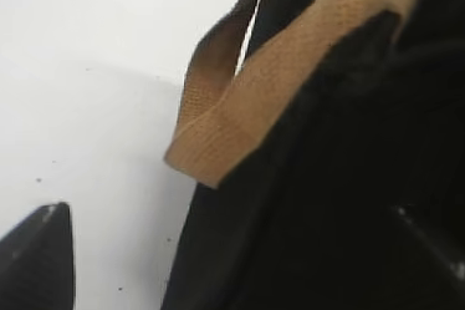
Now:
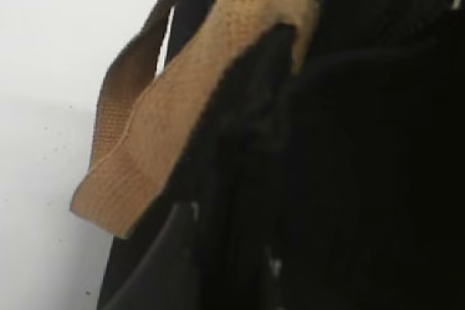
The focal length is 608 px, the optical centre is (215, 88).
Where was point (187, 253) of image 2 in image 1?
on the gripper
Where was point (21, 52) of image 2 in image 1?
[117, 24]
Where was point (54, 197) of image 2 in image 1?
[140, 154]
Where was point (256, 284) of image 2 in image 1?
on the gripper
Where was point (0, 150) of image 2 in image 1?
[95, 108]
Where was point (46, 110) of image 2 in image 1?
[137, 77]
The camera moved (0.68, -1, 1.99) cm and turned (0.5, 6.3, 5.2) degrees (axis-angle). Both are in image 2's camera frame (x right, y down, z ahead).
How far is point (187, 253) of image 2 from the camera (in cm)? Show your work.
Match in image 1: it moves with the camera, so can't triangulate
Depth by eye ~ 9.5 cm
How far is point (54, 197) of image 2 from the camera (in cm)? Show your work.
Match in image 1: (140, 154)
Lens distortion: small
Corrected for the turn = (140, 154) rotated by (-0.5, -6.3, -5.2) degrees = (78, 170)
Shift in y = 170 - 197 = -27 px
Pixels from centre = 170 - 88 = 82 px
Depth = (focal length * move down - pixels from centre * move ahead) / shift = (608 * (-1) - 82 * 1.99) / (-27) = (-608 - 163.18) / (-27) = -771.18 / (-27) = 28.6 cm
